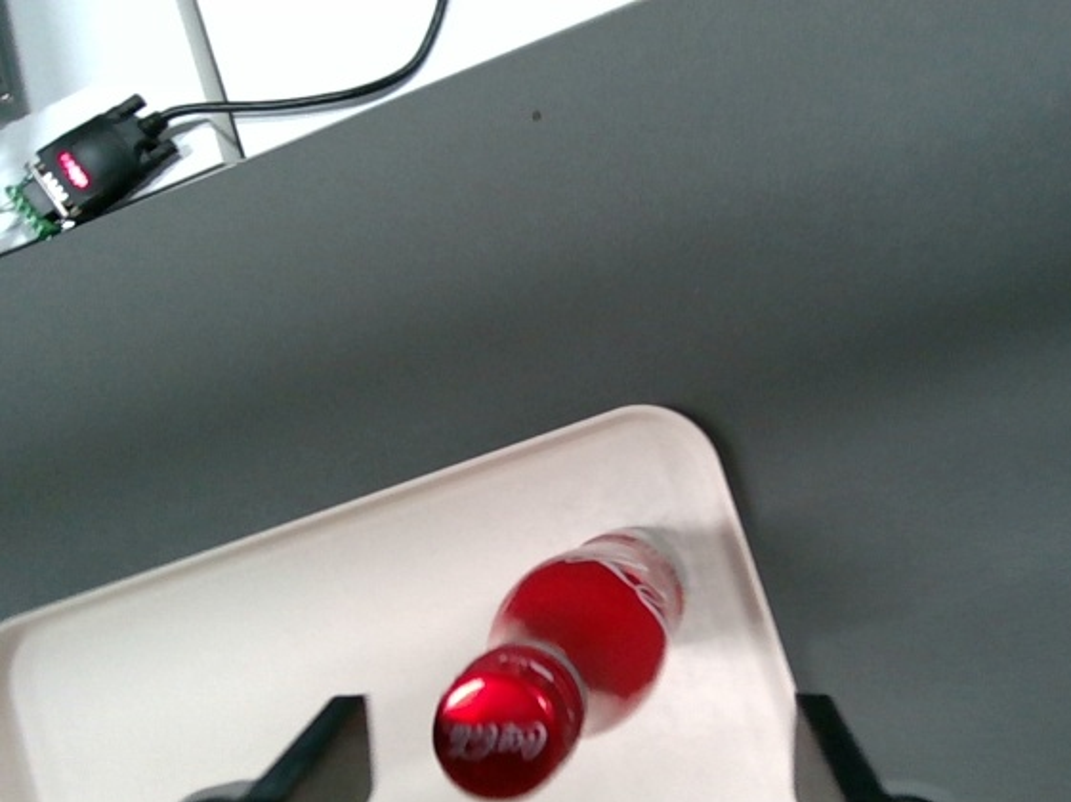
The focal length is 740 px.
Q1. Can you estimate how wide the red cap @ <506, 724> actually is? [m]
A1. 0.032 meters

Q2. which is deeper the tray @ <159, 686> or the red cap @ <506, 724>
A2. the tray

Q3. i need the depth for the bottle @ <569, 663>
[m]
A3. 0.163 meters

